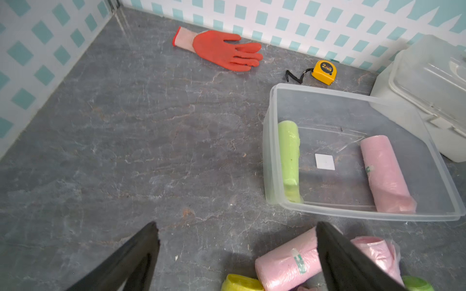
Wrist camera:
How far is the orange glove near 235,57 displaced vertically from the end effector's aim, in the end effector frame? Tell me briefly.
8.0 cm up.
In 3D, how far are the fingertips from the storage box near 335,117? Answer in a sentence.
Distance is 36.2 cm.
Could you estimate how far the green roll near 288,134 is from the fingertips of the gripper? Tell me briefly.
Roughly 23.3 cm.
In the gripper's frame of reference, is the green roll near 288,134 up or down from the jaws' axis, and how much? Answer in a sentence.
Move the gripper 3.7 cm down.
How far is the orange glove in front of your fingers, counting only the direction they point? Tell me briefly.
Approximately 40.0 cm.
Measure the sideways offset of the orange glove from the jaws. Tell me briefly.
Roughly 0.1 cm right.
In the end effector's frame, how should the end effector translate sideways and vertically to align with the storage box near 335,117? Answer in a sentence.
Shift 22.4 cm right and 3.2 cm down.
